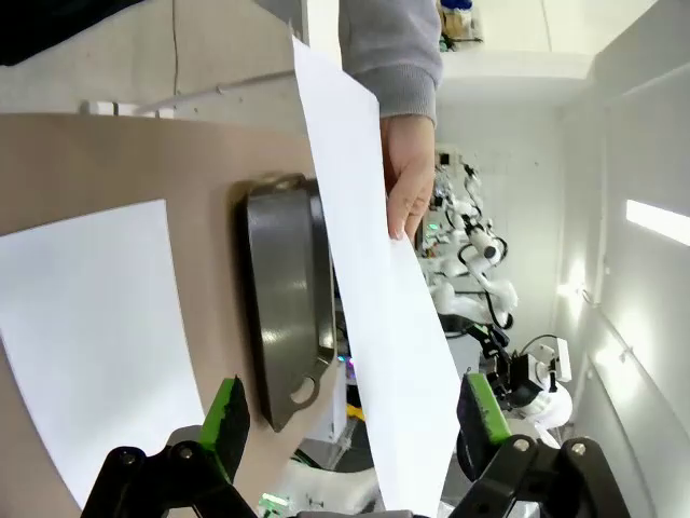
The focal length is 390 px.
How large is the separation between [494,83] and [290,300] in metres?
4.129

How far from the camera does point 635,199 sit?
102.42 inches

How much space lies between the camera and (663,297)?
2.135 m

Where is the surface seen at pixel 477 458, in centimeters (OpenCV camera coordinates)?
(4.1, 6.1, 10.7)

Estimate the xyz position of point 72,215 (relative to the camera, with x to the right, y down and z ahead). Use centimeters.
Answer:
(-22.7, -3.9, 26.7)

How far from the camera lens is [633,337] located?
102.95 inches

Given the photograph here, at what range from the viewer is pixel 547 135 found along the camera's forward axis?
4662 millimetres

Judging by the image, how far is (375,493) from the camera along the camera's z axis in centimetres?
79.3

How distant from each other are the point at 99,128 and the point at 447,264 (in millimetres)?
2737

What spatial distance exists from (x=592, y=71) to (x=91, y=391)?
450.4 cm

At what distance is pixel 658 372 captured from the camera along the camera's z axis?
2093 mm

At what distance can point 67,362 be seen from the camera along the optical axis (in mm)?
260

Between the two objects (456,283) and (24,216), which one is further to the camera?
(456,283)

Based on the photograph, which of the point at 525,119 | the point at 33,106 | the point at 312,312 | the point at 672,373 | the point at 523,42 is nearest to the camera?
the point at 312,312

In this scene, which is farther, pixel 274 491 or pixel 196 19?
pixel 196 19

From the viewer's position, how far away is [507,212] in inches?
199.75

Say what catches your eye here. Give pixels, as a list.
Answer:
- sheet (377,291)

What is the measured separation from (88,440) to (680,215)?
296.0cm
